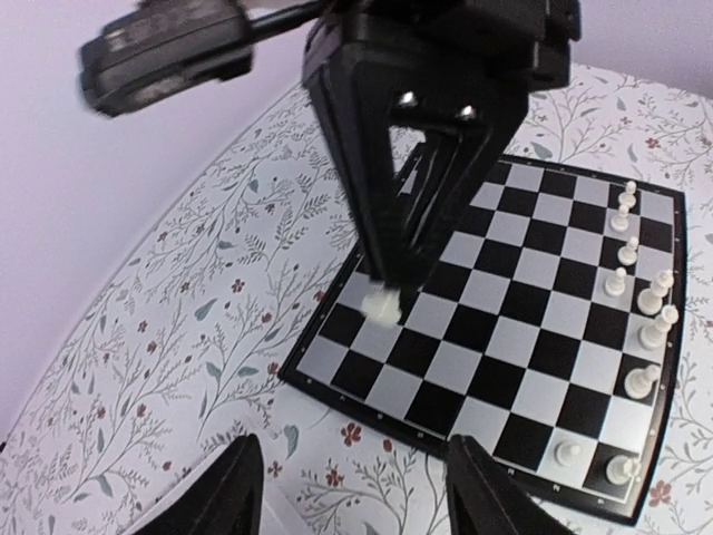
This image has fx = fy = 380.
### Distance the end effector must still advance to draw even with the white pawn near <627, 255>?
6.1 in

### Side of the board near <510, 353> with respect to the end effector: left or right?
right

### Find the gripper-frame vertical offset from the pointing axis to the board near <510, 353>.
2.9 in down

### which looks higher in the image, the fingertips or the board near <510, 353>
the board near <510, 353>

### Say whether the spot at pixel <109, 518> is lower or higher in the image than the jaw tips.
lower

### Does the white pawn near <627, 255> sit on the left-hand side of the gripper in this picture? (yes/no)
no

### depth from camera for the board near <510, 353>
9.5 in

